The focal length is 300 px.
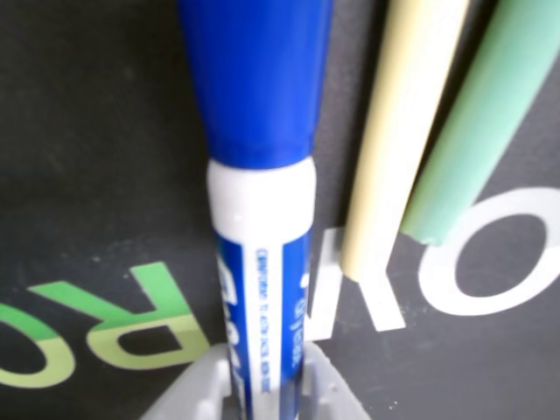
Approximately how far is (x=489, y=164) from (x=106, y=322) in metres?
0.09

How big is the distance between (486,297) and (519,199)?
0.102ft

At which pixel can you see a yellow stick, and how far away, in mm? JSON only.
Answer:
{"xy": [398, 139], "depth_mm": 47}

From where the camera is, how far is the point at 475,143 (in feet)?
0.15

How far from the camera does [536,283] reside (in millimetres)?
79

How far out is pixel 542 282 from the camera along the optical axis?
7.9cm

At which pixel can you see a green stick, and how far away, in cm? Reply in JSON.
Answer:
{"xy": [481, 114], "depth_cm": 4.5}

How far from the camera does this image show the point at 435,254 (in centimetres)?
7.2

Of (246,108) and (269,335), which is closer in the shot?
(246,108)

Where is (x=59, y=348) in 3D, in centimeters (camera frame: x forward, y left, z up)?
(8.5, 6.1, -3.8)

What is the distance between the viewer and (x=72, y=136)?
0.05 m

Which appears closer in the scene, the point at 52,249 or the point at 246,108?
the point at 246,108

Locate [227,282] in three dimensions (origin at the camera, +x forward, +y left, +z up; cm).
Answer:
(5.7, 0.9, -1.3)

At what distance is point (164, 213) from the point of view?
0.06m

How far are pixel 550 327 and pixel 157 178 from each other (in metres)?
0.12

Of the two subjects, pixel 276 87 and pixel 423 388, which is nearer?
pixel 276 87

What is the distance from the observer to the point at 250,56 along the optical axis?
33 millimetres

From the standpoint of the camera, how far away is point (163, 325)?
3.21 inches
